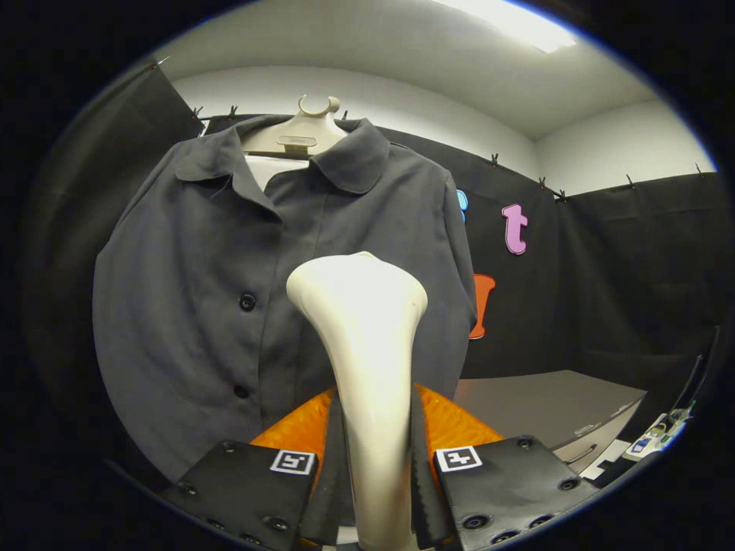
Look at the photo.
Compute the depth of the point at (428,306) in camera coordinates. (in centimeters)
25.0cm
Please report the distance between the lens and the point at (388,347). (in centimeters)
12.5cm
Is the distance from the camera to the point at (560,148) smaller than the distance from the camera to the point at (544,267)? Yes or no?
No
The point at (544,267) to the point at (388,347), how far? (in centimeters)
144.5cm
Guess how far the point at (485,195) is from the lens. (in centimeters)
112.1cm
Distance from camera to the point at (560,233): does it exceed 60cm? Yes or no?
Yes
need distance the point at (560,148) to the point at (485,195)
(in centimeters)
190.0cm
